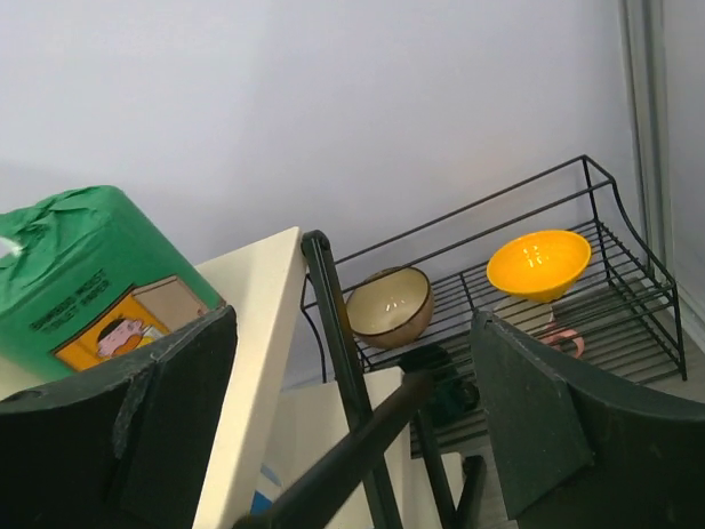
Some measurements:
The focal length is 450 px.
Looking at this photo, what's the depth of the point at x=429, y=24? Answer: around 0.51 m
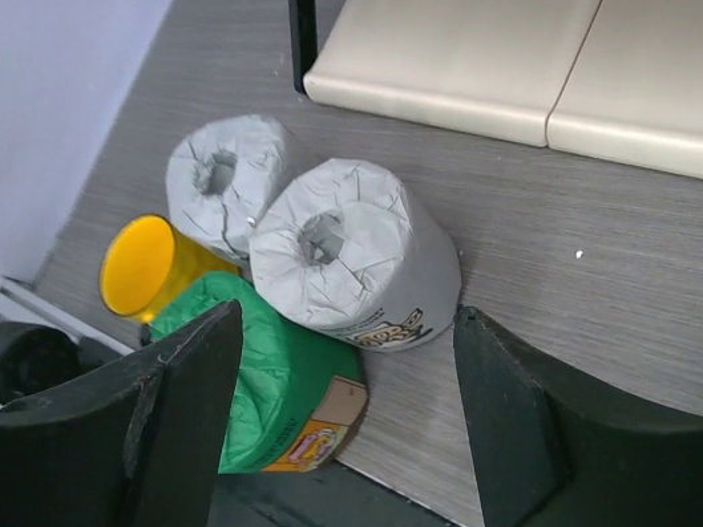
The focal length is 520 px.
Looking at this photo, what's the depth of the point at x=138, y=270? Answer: around 0.43 m
